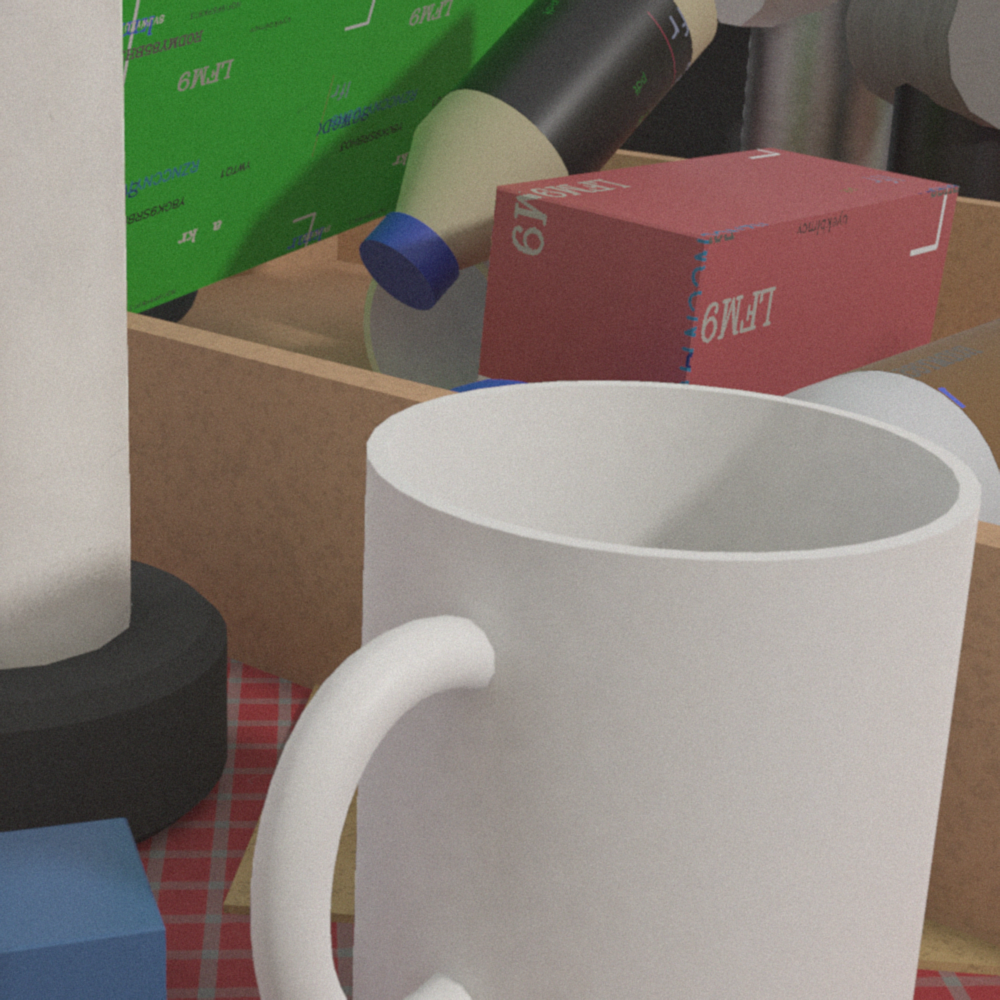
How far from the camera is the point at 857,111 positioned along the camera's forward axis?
3.032 feet

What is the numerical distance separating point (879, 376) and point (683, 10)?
202mm

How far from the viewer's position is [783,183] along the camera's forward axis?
0.57m

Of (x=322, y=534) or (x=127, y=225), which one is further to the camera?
(x=127, y=225)

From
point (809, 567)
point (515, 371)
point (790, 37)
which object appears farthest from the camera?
point (790, 37)

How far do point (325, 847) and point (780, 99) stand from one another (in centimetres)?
76.9

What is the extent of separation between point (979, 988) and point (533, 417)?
0.414ft

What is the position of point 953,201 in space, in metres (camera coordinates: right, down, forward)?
(0.149, -0.098, 0.596)

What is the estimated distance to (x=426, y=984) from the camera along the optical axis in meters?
0.26

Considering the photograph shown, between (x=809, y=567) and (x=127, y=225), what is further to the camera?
(x=127, y=225)

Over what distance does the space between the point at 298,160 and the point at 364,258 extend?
0.258ft

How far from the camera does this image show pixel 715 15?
1.996 ft

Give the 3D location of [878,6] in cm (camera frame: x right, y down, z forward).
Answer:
(17.3, -22.6, 83.1)

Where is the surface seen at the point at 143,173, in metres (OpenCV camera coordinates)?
(-0.112, -0.103, 0.572)

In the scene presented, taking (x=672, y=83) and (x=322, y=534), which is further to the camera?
(x=672, y=83)

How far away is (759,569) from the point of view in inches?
8.96

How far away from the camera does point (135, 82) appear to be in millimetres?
541

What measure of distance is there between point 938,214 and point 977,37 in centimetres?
22.9

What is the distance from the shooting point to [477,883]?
25.0cm

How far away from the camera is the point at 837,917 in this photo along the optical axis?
25.0cm

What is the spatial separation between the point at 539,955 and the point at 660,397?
0.338ft

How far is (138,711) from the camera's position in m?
0.34

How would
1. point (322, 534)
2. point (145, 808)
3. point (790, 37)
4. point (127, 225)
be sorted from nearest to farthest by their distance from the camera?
point (145, 808) → point (322, 534) → point (127, 225) → point (790, 37)
